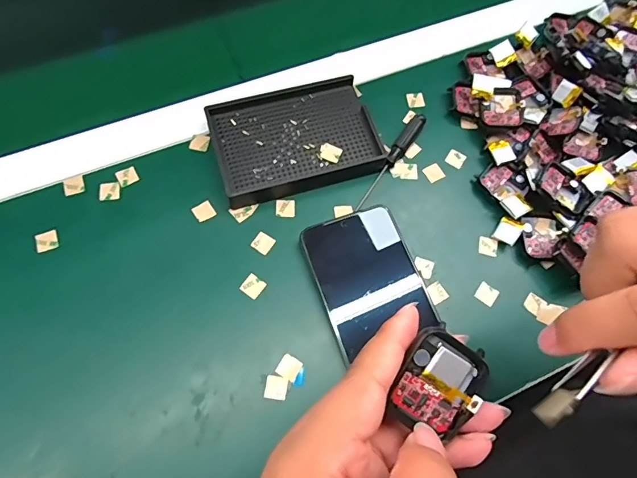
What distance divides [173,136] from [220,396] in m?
0.225

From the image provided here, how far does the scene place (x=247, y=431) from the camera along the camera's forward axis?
0.303 m

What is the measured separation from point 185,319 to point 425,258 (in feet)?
0.643

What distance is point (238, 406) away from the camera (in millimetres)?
309

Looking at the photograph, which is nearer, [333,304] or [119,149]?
[333,304]

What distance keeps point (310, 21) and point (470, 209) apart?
0.272 meters

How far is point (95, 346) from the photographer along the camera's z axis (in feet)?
1.049

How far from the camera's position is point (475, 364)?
198mm

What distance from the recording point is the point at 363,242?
0.347 meters

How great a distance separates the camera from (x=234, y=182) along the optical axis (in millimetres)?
355

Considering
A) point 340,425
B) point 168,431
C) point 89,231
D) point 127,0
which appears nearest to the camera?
point 340,425

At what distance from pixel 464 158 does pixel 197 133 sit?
0.241 m

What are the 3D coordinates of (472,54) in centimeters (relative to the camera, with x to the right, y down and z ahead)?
(15.2, -18.2, 42.7)

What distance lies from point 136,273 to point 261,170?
0.129m

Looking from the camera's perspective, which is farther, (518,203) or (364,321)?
(518,203)

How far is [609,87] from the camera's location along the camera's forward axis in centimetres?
39.7

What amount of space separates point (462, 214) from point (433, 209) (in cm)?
2.5

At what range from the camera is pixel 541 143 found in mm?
385

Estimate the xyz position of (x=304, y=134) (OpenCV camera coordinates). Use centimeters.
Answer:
(-1.2, -9.1, 37.6)

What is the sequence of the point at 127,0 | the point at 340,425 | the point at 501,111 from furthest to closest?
1. the point at 127,0
2. the point at 501,111
3. the point at 340,425

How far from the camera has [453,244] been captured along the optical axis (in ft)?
1.191

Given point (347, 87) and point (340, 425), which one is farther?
point (347, 87)

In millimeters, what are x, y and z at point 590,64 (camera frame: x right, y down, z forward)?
(250, -160, 399)
